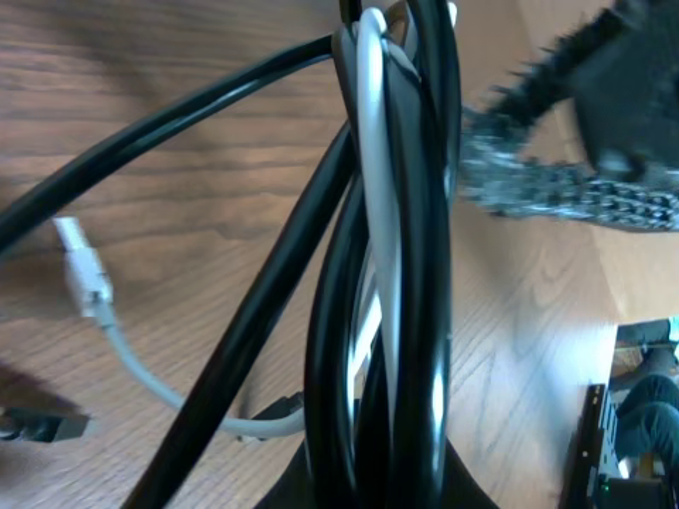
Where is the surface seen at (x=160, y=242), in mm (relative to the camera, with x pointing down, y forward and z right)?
(-5, 198, -74)

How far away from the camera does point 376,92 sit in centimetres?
7.1

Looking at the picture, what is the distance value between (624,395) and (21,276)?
2.315m

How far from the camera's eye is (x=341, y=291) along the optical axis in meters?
0.070

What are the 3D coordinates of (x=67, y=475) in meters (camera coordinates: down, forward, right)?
(0.072, 0.155, -0.088)

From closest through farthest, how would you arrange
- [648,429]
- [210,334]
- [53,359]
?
[53,359], [210,334], [648,429]

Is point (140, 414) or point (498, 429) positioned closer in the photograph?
point (140, 414)

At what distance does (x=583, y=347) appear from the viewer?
2.193ft

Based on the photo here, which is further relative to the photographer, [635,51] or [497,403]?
[497,403]

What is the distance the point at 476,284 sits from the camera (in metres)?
0.425

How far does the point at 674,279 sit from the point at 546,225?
0.420 m

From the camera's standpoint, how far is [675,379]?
2.078m

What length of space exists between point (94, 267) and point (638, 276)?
100.3 cm

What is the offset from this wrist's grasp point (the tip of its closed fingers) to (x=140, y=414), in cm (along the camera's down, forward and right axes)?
(2.6, 8.1, -8.0)

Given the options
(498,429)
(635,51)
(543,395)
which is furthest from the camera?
(543,395)

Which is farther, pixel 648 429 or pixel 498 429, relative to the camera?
pixel 648 429

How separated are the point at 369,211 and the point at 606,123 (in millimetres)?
38

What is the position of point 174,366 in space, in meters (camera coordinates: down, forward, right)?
(0.045, 0.191, -0.066)

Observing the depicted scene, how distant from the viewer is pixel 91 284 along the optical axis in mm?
174

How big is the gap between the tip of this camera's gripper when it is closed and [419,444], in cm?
3.6

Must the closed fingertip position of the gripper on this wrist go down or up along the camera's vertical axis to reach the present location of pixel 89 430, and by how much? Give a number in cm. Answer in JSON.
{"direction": "down", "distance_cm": 2.6}

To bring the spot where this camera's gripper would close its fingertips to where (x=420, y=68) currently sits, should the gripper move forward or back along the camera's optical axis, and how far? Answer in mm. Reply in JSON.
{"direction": "back", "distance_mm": 21}

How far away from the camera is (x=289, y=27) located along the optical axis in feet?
0.979

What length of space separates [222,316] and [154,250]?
0.041 meters

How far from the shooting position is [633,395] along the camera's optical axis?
1.869 metres

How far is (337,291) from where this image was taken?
2.78 inches

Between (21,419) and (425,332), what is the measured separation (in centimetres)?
14.7
